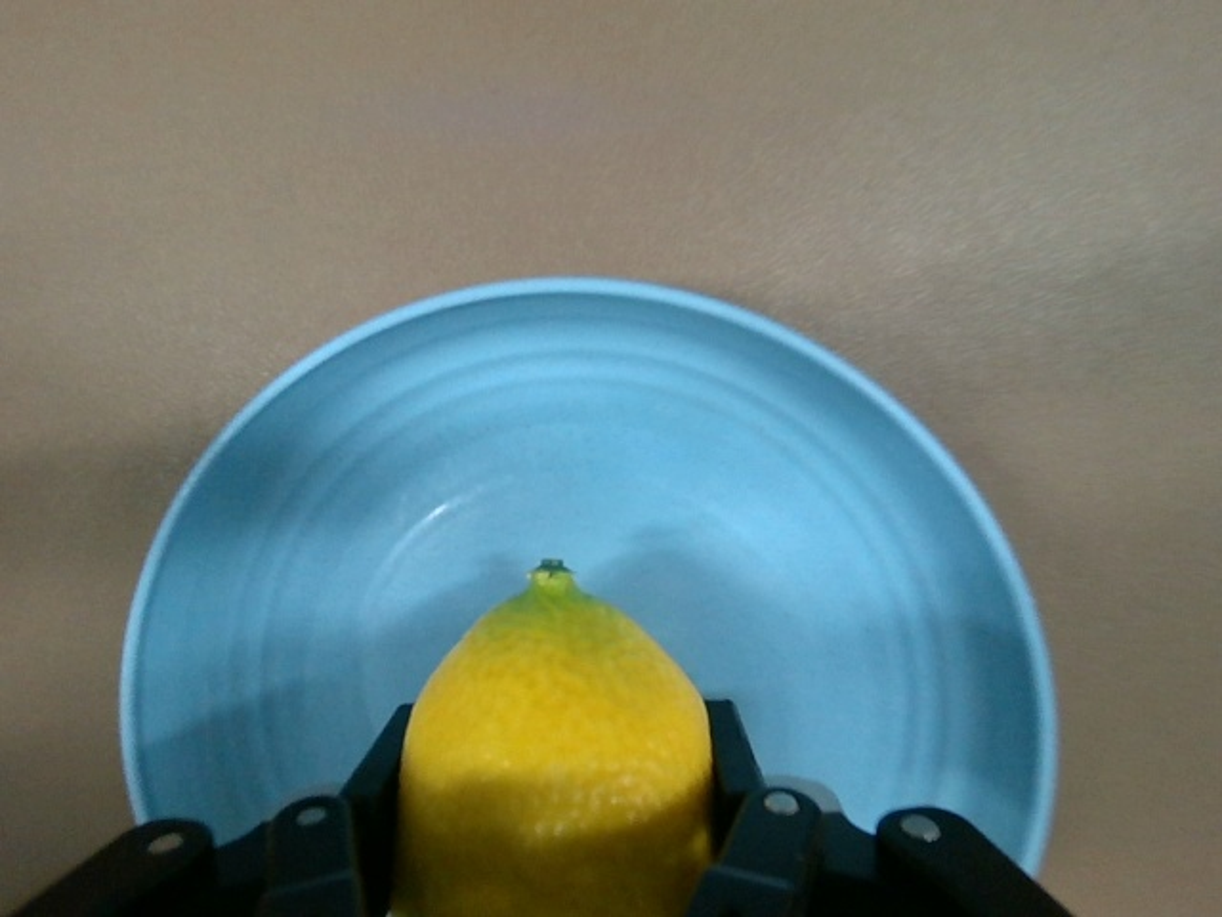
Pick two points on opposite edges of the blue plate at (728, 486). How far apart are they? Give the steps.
Real size ≈ 17.8 cm
Edge pixels: (152, 549), (1024, 582)
Apparent size = sqrt((1024 - 152)^2 + (582 - 549)^2) = 873 px
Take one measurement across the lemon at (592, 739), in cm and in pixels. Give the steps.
Real size ≈ 5.3 cm
Edge pixels: (405, 739), (709, 739)
Apparent size = 709 - 405 = 304 px
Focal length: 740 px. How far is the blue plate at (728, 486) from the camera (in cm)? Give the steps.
Depth = focal length * real size / apparent size = 740 * 17.8 / 873 = 15.1 cm
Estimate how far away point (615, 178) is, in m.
0.166
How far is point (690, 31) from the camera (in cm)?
16.1
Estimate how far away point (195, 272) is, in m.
0.176
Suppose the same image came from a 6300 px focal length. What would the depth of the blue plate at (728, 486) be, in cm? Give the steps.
Depth = focal length * real size / apparent size = 6300 * 17.8 / 873 = 128.5 cm
